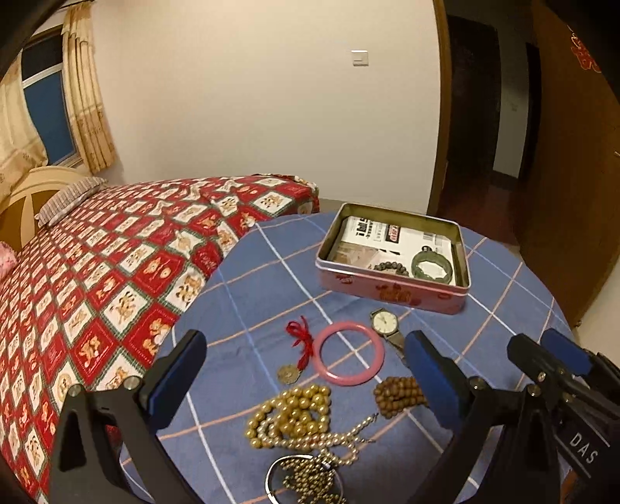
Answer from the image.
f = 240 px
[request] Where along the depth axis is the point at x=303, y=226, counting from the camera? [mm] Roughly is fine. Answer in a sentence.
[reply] The camera sees the point at x=303, y=226 at a depth of 420 millimetres.
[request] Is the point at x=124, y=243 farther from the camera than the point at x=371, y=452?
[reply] yes
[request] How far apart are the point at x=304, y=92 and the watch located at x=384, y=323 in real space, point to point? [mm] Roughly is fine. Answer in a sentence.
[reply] distance from the point at x=304, y=92 to the watch located at x=384, y=323 is roughly 1371 millimetres
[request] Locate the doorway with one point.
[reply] x=484, y=124
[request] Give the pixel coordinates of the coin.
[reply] x=300, y=341
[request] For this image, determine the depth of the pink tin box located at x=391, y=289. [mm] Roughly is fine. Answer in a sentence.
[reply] The pink tin box located at x=391, y=289 appears at a camera distance of 268 millimetres.
